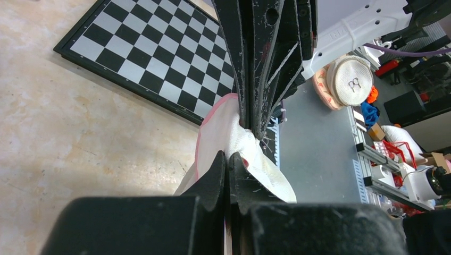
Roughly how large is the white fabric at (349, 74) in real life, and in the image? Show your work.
Physical size ≈ 16.8 cm
Edges: (349, 56), (349, 105)
Apparent size = 105 - 56 = 49 px
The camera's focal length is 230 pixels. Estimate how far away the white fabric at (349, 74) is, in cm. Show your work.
Depth = focal length · physical size / apparent size = 230 · 16.8 / 49 = 78.9 cm
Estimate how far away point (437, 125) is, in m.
3.556
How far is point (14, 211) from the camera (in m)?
0.254
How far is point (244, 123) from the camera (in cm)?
16.1
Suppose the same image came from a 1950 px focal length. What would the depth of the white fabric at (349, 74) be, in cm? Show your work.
Depth = focal length · physical size / apparent size = 1950 · 16.8 / 49 = 668.6 cm
